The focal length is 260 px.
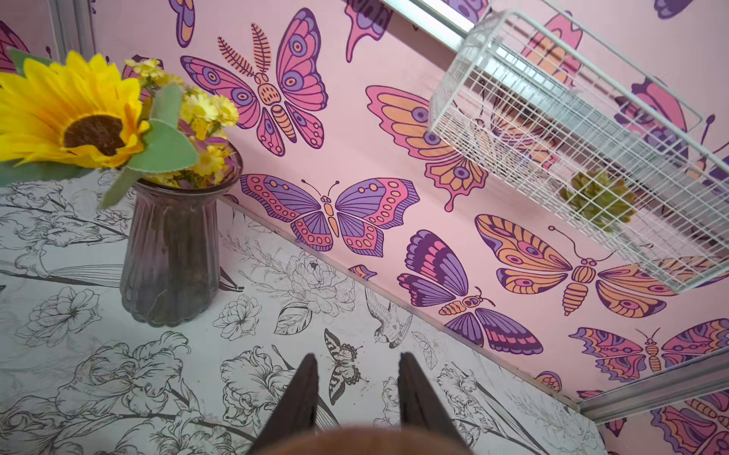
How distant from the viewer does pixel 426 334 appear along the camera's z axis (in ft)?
1.66

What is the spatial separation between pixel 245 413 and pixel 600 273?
1.872ft

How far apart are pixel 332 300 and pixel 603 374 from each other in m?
0.60

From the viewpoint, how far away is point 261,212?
1.721ft

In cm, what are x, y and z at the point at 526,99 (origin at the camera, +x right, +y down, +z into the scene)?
(19.6, -13.4, 29.8)

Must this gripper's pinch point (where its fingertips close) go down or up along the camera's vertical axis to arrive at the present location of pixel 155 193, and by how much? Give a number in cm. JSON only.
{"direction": "up", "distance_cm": 7.1}

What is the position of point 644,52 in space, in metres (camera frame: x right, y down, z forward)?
(0.324, -0.180, 0.288)

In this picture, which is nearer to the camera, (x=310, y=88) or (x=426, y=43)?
(x=426, y=43)

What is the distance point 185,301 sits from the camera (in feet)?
0.99

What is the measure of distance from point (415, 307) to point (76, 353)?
51.4cm

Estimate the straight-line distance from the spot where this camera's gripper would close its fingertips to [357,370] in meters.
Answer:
0.34

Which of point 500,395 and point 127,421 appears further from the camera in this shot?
point 500,395

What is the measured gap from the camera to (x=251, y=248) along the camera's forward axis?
0.45 m

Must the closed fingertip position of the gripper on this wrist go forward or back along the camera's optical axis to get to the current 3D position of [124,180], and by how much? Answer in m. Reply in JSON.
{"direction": "forward", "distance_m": 0.058}

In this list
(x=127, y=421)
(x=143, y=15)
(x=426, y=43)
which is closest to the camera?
(x=127, y=421)

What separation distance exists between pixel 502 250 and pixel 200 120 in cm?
46.8

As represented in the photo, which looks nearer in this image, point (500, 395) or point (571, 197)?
point (571, 197)

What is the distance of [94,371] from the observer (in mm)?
261

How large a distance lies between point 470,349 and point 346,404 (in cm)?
31.0

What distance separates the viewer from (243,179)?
49.5cm

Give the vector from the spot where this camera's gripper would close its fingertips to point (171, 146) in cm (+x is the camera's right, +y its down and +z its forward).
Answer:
(-11.6, -9.5, 6.3)

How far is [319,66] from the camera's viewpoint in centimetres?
36.7

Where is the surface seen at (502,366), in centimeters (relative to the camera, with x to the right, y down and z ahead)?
(31.5, 29.2, 55.7)

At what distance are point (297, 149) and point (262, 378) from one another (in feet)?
1.06

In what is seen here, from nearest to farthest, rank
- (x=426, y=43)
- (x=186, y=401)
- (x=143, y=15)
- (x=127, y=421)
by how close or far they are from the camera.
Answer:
(x=127, y=421) → (x=186, y=401) → (x=426, y=43) → (x=143, y=15)

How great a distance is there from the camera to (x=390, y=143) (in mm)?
400

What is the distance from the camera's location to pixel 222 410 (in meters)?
0.29
